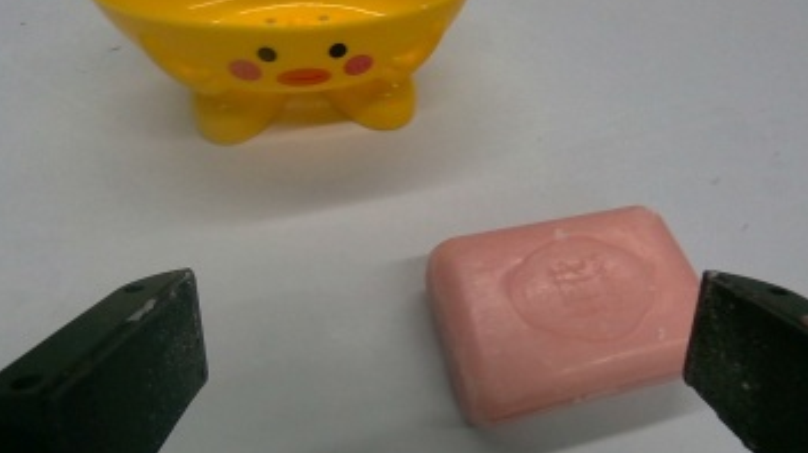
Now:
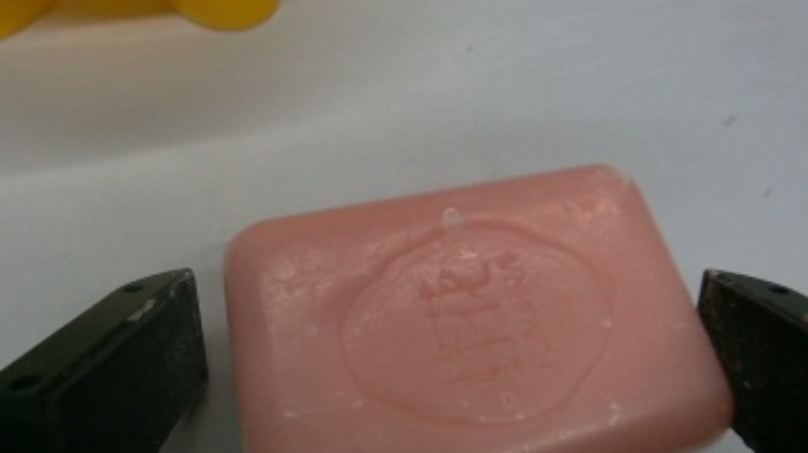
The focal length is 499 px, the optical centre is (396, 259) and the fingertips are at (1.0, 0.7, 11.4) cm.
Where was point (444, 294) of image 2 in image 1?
[561, 272]
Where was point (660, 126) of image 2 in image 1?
[669, 186]
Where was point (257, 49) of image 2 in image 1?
[404, 141]
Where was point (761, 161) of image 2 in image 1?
[739, 206]
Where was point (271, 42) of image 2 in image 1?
[412, 137]
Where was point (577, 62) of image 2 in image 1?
[611, 146]
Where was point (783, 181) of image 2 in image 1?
[755, 219]
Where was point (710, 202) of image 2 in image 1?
[707, 233]
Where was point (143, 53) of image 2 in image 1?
[334, 145]
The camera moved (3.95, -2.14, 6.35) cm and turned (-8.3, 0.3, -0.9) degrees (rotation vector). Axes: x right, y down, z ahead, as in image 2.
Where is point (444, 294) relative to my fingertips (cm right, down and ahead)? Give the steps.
In image 1: (561, 272)
Lens distortion: small
With the camera's turn undone = (561, 272) rotated by (8.3, -0.3, 0.9) degrees = (559, 202)
Disparity in x = 559 - 444 = 115 px
Pixels from centre = 559 - 396 = 163 px
Depth = (focal length * move right - pixels from centre * move ahead) / disparity = (499 * 3.95 - 163 * 6.35) / 115 = (1971.05 - 1035.05) / 115 = 936 / 115 = 8.1 cm
Right of the camera = (x - centre x) * depth / focal length = (444 - 396) * 8.1 / 499 = 0.8 cm
Down from the camera = (y - centre y) * depth / focal length = (294 - 259) * 8.1 / 499 = 0.6 cm
From the fingertips = (right, down, depth) - fingertips = (0.8, 0.6, 8.1) - (1.0, 0.7, 11.4) = (-0.2, -0.1, -3.3) cm
Between the fingers? maybe
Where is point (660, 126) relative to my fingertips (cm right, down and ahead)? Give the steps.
In image 1: (669, 186)
Lens distortion: small, but the parallax is too slight for a reliable depth
Estimated depth ≈ 13.1 cm
Right of the camera = (x - centre x) * depth / focal length = (660 - 396) * 13.1 / 499 = 6.9 cm
Down from the camera = (y - centre y) * depth / focal length = (126 - 259) * 13.1 / 499 = -3.5 cm
From the fingertips = (right, down, depth) - fingertips = (6.9, -3.5, 13.1) - (1.0, 0.7, 11.4) = (5.9, -4.2, 1.7) cm
Between the fingers? no
